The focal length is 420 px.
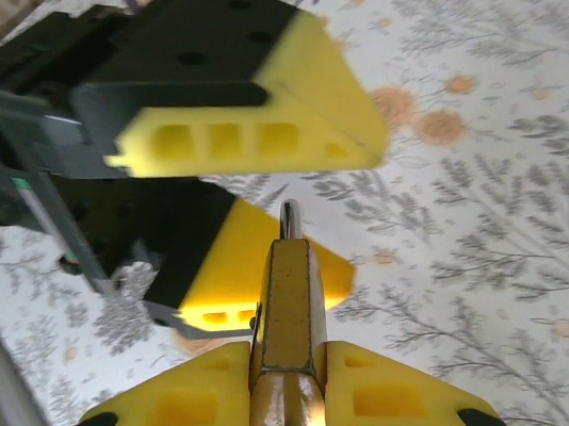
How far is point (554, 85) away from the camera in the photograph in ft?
0.869

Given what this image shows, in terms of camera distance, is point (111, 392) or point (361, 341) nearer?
point (361, 341)

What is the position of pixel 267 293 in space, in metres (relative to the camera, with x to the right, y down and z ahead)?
(-0.003, 0.016, 0.085)

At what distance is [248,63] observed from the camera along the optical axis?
82 mm

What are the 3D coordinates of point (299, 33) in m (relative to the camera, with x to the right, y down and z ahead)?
(0.003, -0.040, 0.092)

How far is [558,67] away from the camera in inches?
10.59

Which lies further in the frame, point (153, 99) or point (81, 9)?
point (81, 9)

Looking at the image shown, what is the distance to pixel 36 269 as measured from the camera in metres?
0.333

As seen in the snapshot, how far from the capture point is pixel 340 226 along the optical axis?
268mm

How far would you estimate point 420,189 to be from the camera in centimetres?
26.2

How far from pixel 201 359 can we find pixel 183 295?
0.069 meters

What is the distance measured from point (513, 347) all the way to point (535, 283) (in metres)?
0.036

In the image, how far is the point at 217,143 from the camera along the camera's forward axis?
9.1cm

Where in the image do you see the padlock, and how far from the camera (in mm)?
[286,308], 81 mm

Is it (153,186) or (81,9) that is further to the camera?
(81,9)

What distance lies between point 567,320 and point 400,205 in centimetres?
10.6

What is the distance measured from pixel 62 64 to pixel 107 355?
0.236 m

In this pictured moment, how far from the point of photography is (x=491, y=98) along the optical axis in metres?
0.275
